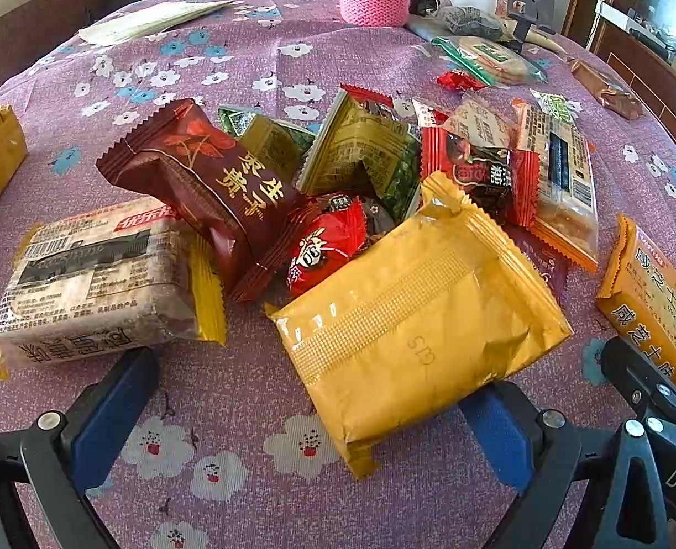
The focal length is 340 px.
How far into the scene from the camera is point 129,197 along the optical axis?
146mm

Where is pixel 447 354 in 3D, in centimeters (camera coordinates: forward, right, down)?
(8.1, 2.7, 2.0)

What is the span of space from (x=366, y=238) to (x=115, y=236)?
87 millimetres

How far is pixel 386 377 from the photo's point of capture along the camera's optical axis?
0.084 meters

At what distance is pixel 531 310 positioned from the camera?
0.081 m

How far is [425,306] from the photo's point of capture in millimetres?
86

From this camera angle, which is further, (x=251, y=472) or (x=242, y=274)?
(x=242, y=274)

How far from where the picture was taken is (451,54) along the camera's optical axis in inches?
10.31

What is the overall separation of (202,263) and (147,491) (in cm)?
8.2

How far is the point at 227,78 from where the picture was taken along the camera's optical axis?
0.686ft

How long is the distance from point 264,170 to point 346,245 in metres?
0.039

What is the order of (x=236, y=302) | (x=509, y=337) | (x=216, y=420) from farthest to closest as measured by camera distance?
(x=236, y=302) > (x=216, y=420) > (x=509, y=337)

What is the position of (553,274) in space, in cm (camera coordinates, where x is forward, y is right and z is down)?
(14.0, 10.3, 0.2)

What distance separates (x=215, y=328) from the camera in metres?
0.096

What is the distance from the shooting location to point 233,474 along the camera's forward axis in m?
0.091

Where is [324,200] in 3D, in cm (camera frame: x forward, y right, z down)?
(12.8, -0.5, -2.8)

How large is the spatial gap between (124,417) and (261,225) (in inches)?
2.94

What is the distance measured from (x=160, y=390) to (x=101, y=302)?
0.038 m

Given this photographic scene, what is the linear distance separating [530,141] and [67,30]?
1682 millimetres

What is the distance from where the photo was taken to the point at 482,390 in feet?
0.288

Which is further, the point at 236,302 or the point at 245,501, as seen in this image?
the point at 236,302

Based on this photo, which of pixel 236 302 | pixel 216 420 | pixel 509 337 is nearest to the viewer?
pixel 509 337
